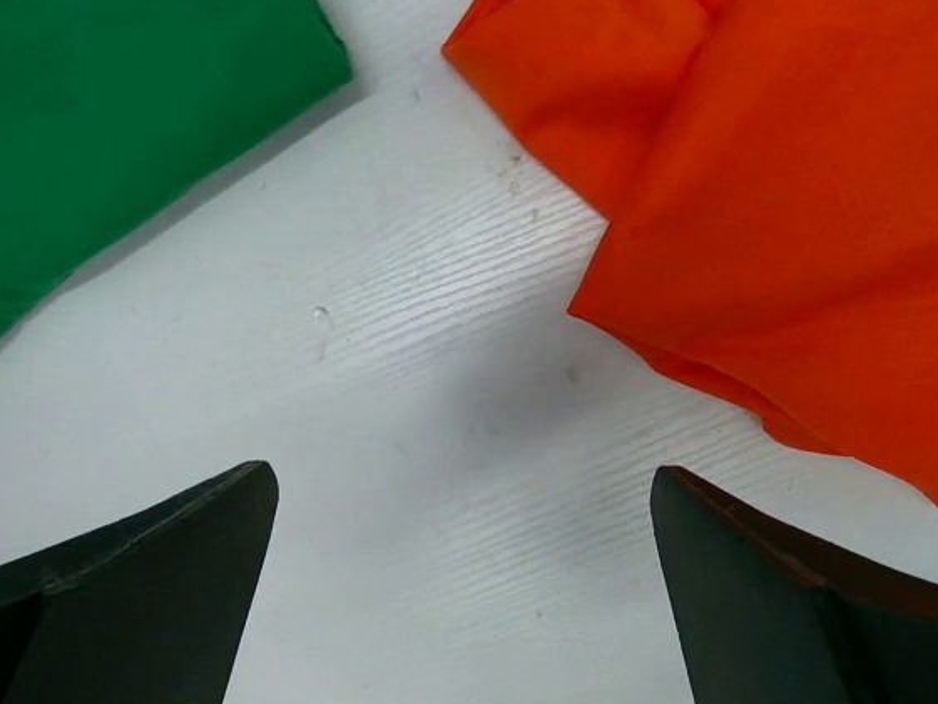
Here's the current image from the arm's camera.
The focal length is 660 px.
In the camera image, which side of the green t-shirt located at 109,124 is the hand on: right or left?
Right.
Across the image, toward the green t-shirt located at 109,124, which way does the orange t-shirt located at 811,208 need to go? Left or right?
Left.
